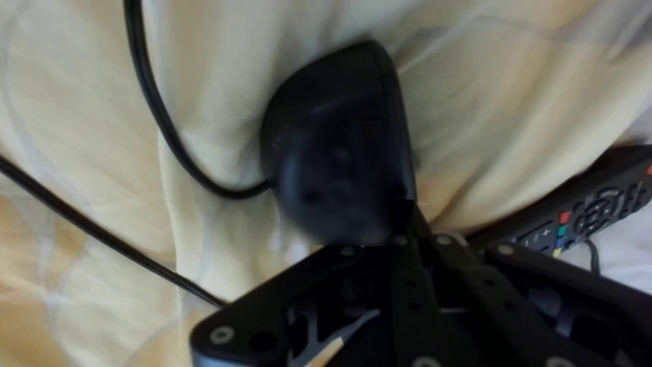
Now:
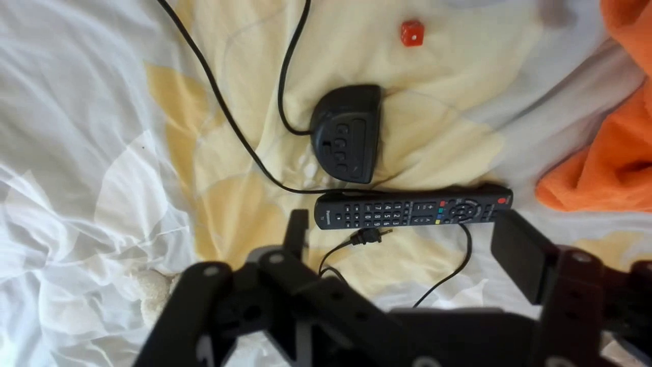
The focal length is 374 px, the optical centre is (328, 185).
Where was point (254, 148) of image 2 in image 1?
[172, 264]
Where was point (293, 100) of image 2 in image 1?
[207, 137]
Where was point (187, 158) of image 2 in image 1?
[43, 344]
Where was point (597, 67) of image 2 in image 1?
out of view
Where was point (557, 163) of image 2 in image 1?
out of view
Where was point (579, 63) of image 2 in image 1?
out of view
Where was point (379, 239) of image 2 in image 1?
hidden
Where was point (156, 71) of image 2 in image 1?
out of view
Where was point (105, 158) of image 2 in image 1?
out of view
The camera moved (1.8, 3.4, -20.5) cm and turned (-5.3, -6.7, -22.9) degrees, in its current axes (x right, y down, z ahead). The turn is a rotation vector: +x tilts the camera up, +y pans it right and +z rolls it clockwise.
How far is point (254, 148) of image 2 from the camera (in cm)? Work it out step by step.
In image 1: (172, 264)
Lens distortion: small
Corrected for the turn = (172, 264) rotated by (5.3, 6.7, 22.9) degrees = (211, 172)
Disparity in x = 211 - 254 = -43 px
Pixels from centre = 211 - 328 = -117 px
Depth = (focal length · move right - pixels from centre · move ahead) / disparity = (374 · 1.8 - (-117) · (-20.5)) / (-43) = (673.2 - 2398.5) / (-43) = -1725.3 / (-43) = 40.1 cm
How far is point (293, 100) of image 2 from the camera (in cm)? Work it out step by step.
In image 1: (207, 137)
Lens distortion: small
Corrected for the turn = (207, 137) rotated by (5.3, 6.7, 22.9) degrees = (285, 69)
Disparity in y = 69 - 100 = -31 px
Pixels from centre = 69 - 185 = -116 px
Depth = (focal length · move down - pixels from centre · move ahead) / disparity = (374 · 3.4 - (-116) · (-20.5)) / (-31) = (1271.6 - 2378) / (-31) = -1106.4 / (-31) = 35.7 cm
